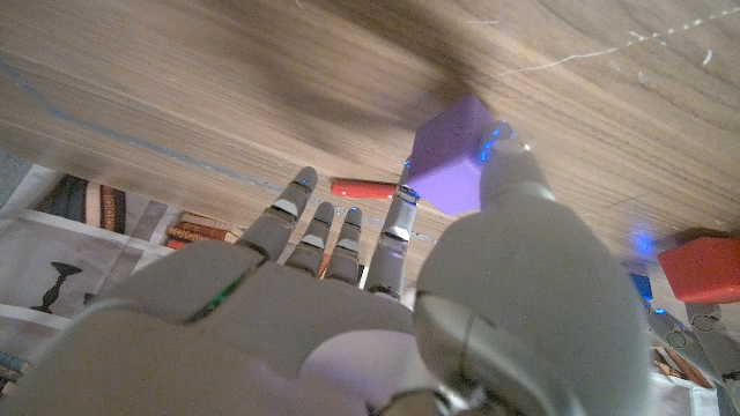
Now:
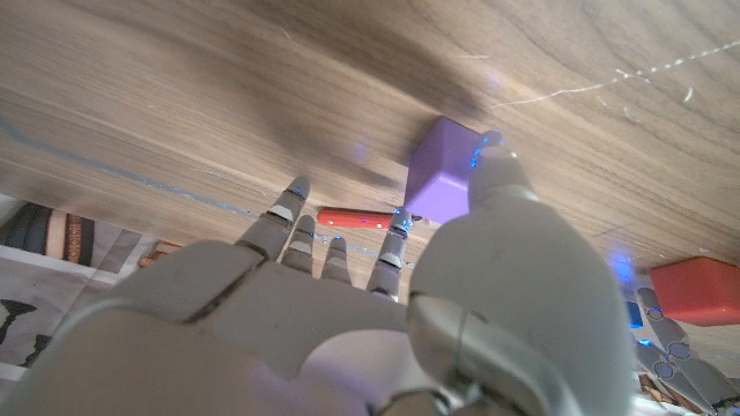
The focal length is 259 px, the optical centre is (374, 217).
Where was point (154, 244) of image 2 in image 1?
[179, 214]
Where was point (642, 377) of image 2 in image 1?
[652, 352]
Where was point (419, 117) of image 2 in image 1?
[428, 86]
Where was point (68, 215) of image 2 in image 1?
[102, 186]
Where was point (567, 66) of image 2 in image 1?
[579, 29]
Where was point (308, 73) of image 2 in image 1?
[319, 43]
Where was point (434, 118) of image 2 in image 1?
[443, 87]
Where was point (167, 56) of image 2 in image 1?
[186, 29]
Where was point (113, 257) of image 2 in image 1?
[144, 225]
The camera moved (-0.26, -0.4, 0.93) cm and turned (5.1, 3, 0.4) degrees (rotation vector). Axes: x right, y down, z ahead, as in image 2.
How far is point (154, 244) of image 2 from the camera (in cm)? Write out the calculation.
In image 1: (179, 214)
Lens distortion: small
Without the rotation = (179, 214) rotated by (-5.1, -3, -0.4) degrees = (156, 239)
Shift in y = 239 - 244 = -5 px, too small to triangulate
Depth by eye: about 49.5 cm
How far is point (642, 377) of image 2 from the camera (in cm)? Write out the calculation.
In image 1: (652, 352)
Lens distortion: small, but non-square pixels can throw off triangulation
Depth by eye: about 65.1 cm
